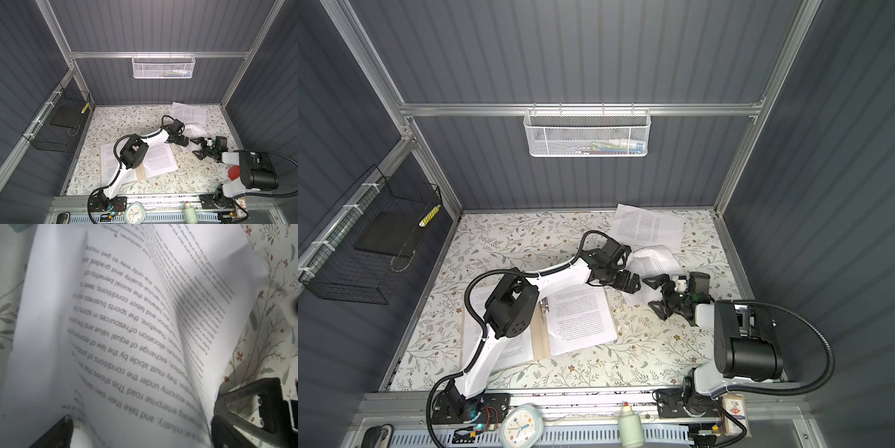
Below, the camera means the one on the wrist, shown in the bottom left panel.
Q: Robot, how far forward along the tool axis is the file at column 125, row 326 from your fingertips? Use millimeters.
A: 8 millimeters
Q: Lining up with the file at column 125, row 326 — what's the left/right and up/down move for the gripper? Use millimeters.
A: left: 8 millimeters and up: 62 millimeters
